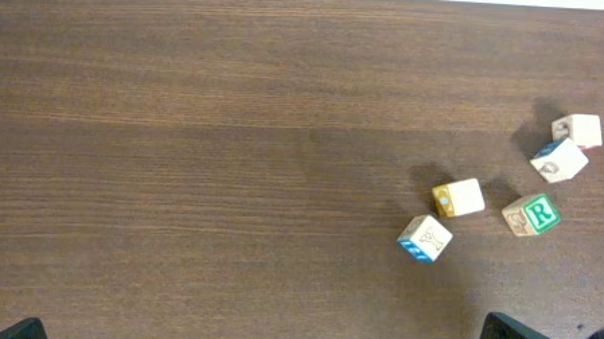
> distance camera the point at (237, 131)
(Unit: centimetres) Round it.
42cm, roughly.
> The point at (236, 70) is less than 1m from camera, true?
yep
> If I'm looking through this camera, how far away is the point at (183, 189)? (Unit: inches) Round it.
16in, roughly.
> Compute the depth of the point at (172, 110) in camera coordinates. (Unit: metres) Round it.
The camera is 0.41m from the point at (172, 110).
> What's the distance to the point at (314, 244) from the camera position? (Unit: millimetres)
Depth: 413mm.
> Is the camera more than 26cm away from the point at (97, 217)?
yep
